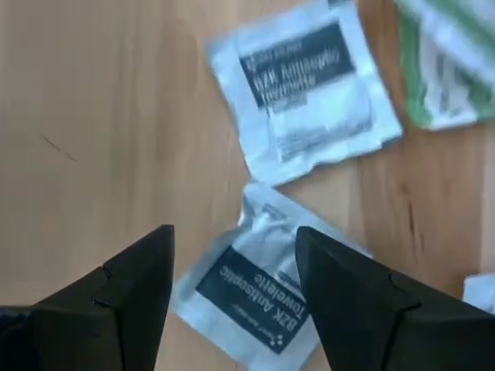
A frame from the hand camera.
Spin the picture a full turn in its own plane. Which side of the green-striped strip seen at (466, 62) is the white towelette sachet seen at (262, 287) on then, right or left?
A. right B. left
B
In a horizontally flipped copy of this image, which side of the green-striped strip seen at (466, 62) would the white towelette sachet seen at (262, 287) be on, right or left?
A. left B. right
B
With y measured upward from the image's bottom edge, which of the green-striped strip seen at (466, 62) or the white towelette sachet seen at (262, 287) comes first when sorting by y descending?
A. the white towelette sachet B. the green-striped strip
B
